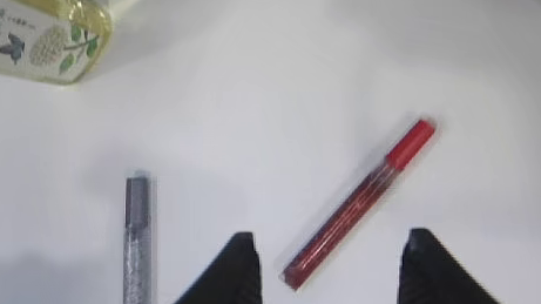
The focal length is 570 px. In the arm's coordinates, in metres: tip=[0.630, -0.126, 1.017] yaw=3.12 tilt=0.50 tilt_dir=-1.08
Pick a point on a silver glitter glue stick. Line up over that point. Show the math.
Silver glitter glue stick: pixel (136, 255)
Spot straight below the gripper: (416, 169)
Gap right in the image ≈ -0.176 m
Gap up in the image ≈ -0.056 m
Image right, in the arm's axes = (cos(yaw), sin(yaw)) = (cos(3.12), sin(3.12)) = (-1.000, 0.022)
Image up, in the arm's axes = (-sin(yaw), cos(yaw)) = (-0.022, -1.000)
Move = gap right × image right + gap up × image up = -0.176 × (-1.000, 0.022) + (-0.056) × (-0.022, -1.000) = (0.177, 0.052) m
Target = tip + move = (0.630, -0.126) + (0.177, 0.052) = (0.807, -0.074) m
Length of the move = √(0.177² + 0.052²) = 0.184 m
Lined up to begin with (within 0.02 m)? 0.184 ≥ 0.02, so no
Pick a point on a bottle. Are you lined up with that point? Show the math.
Bottle: pixel (25, 31)
Spot straight below the gripper: (416, 169)
Gap right in the image ≈ -0.214 m
Gap up in the image ≈ 0.079 m
Image right, in the arm's axes = (cos(yaw), sin(yaw)) = (cos(3.12), sin(3.12)) = (-1.000, 0.022)
Image up, in the arm's axes = (-sin(yaw), cos(yaw)) = (-0.022, -1.000)
Move = gap right × image right + gap up × image up = -0.214 × (-1.000, 0.022) + 0.079 × (-0.022, -1.000) = (0.212, -0.084) m
Target = tip + move = (0.630, -0.126) + (0.212, -0.084) = (0.842, -0.210) m
Length of the move = √(0.212² + (-0.084)²) = 0.228 m
Lined up (within 0.02 m)? 0.228 ≥ 0.02, so no
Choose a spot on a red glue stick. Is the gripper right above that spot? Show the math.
Red glue stick: pixel (359, 204)
Spot straight below the gripper: (416, 169)
Gap right in the image ≈ -0.033 m
Gap up in the image ≈ -0.020 m
Image right, in the arm's axes = (cos(yaw), sin(yaw)) = (cos(3.12), sin(3.12)) = (-1.000, 0.022)
Image up, in the arm's axes = (-sin(yaw), cos(yaw)) = (-0.022, -1.000)
Move = gap right × image right + gap up × image up = -0.033 × (-1.000, 0.022) + (-0.020) × (-0.022, -1.000) = (0.033, 0.019) m
Target = tip + move = (0.630, -0.126) + (0.033, 0.019) = (0.663, -0.107) m
Length of the move = √(0.033² + 0.019²) = 0.038 m
Lined up (within 0.02 m)? 0.038 ≥ 0.02, so no
